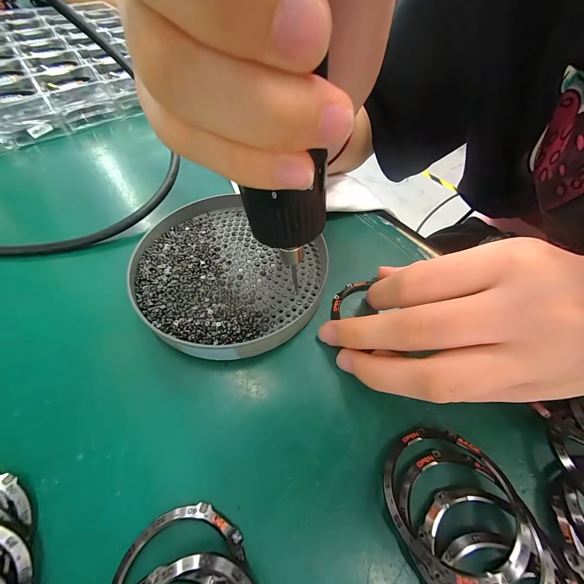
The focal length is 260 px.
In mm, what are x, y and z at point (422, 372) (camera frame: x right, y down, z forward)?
(50, 31, 98)

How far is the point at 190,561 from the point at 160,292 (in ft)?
0.369

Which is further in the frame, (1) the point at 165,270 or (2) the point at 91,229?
(2) the point at 91,229

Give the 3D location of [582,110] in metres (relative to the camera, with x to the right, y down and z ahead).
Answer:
(0.179, -0.112, 0.159)

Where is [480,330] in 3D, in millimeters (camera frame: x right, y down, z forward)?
(68, 14, 93)

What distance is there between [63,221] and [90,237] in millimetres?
280

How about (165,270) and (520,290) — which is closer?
(520,290)

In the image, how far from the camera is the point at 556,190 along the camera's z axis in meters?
0.188

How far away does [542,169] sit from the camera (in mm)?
190

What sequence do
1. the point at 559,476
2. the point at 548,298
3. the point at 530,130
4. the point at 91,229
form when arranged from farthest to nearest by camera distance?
the point at 91,229
the point at 530,130
the point at 559,476
the point at 548,298

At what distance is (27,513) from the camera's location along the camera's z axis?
9.8cm

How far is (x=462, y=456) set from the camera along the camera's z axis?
11.0 cm

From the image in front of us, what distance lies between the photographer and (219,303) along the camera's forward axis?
143 millimetres

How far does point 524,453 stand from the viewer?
0.118 m

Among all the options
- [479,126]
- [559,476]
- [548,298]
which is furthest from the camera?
[479,126]

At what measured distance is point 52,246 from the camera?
0.569 feet

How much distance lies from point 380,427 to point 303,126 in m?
0.127

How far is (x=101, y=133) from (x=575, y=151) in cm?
40.9

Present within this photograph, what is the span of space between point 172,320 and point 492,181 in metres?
0.292

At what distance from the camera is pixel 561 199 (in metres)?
0.192

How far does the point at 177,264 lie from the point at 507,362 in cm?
16.4

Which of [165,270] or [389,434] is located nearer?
[389,434]

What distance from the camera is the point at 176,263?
156 mm
